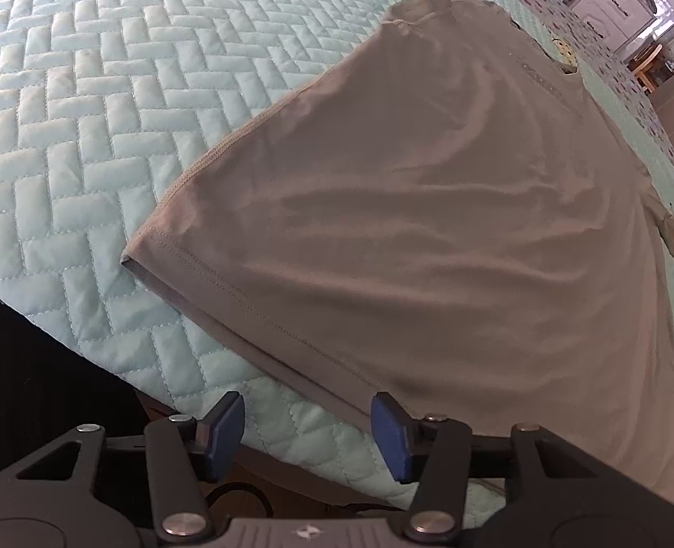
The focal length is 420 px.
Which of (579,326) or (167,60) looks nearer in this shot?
(167,60)

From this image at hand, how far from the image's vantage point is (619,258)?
0.350 meters

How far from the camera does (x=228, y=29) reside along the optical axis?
235 millimetres

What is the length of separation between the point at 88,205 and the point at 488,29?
20.92 inches

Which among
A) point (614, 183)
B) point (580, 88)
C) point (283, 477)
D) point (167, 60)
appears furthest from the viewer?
point (580, 88)

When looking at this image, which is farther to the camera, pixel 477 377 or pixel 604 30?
pixel 604 30

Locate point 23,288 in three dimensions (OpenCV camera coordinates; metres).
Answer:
(-0.118, 0.004, 0.127)

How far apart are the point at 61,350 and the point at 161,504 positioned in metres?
0.102

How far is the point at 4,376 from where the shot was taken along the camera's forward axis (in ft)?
0.382

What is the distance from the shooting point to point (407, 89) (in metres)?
0.277

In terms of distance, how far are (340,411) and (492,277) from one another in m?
0.126

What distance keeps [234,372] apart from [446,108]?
9.70 inches

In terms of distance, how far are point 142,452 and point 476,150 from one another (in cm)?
28.5

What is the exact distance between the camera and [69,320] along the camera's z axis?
0.134 meters

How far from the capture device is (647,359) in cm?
31.1

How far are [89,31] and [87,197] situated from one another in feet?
0.411

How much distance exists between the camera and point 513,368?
218 millimetres

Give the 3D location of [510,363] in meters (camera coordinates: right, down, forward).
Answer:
(0.098, 0.049, 0.218)

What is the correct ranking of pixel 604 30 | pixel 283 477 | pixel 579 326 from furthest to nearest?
pixel 604 30 > pixel 579 326 > pixel 283 477

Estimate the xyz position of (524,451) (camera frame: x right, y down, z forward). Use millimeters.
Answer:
(42, 38, 81)

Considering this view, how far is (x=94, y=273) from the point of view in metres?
0.143

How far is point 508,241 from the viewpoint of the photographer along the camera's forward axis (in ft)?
0.856

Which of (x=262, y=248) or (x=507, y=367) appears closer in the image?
(x=262, y=248)
